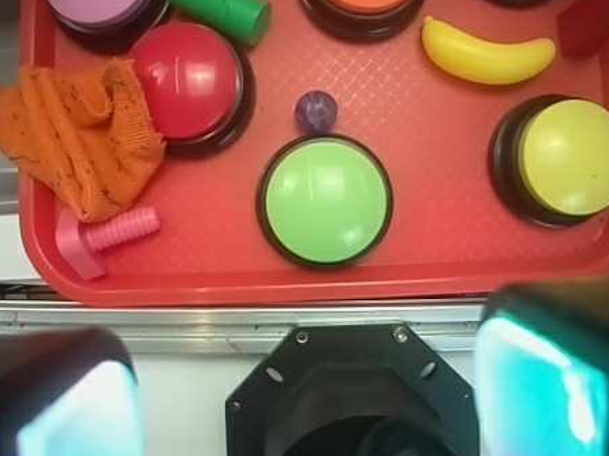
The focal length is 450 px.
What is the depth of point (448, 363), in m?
0.278
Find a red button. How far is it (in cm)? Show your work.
Location: (187, 82)
Opposite edges: (172, 23), (210, 133)
Size in the image = √((210 - 172)² + (133 - 23)²) = 116 px
Actual size ≈ 6.9 cm
Distance from the camera = focal length · actual size / size in the image = 450 · 6.9 / 116 = 26.8 cm
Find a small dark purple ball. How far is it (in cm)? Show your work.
Location: (317, 111)
Opposite edges: (316, 90), (316, 134)
Size in the image = 134 - 90 = 44 px
Actual size ≈ 2.7 cm
Distance from the camera = focal length · actual size / size in the image = 450 · 2.7 / 44 = 27.6 cm
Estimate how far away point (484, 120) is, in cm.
29.9
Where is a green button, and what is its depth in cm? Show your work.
Location: (324, 200)
Opposite edges: (258, 201), (392, 201)
Size in the image = 392 - 258 = 134 px
Actual size ≈ 8.1 cm
Distance from the camera = focal length · actual size / size in the image = 450 · 8.1 / 134 = 27.2 cm
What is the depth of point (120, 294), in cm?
28.2
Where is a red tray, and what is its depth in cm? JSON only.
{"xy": [444, 258], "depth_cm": 29.6}
